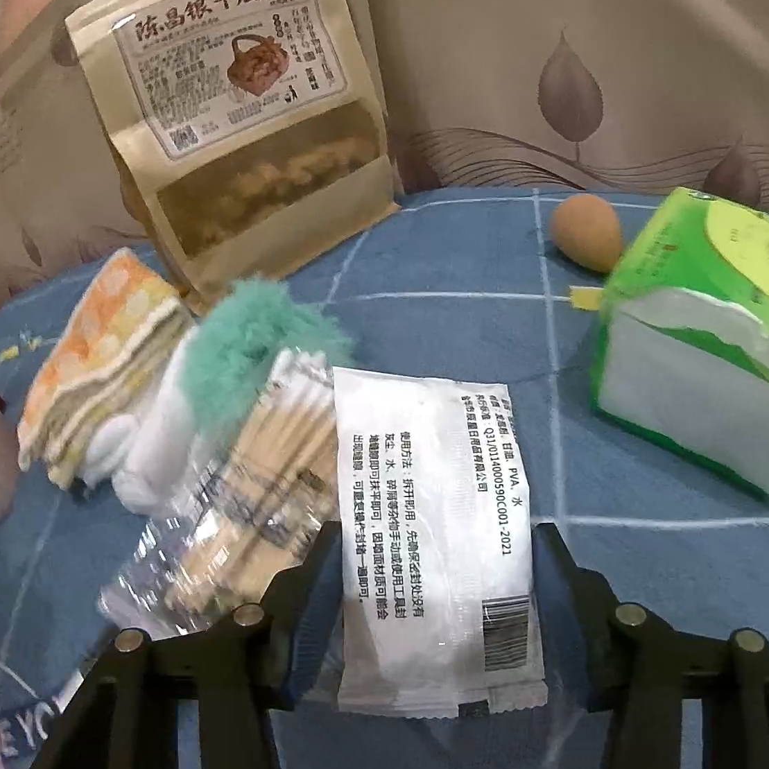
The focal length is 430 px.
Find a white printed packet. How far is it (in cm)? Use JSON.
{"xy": [443, 638], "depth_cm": 9.5}
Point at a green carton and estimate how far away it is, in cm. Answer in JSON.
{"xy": [720, 363], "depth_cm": 10.4}
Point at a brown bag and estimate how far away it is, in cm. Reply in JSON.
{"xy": [286, 78], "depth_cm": 18.8}
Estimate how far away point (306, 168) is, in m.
0.229
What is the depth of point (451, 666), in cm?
9.3
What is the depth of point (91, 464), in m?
0.153
